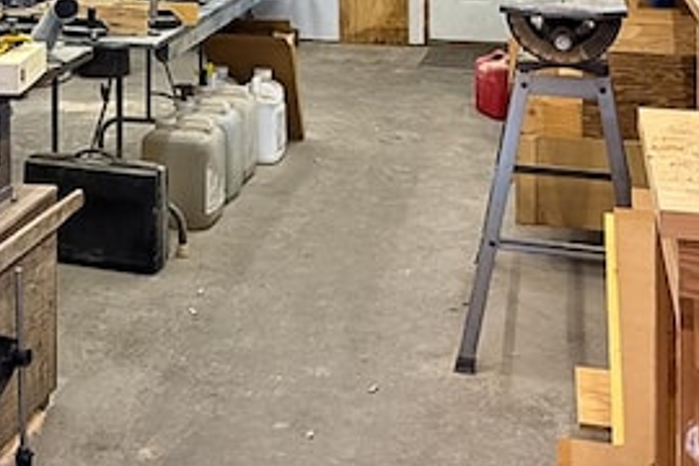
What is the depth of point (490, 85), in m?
7.17
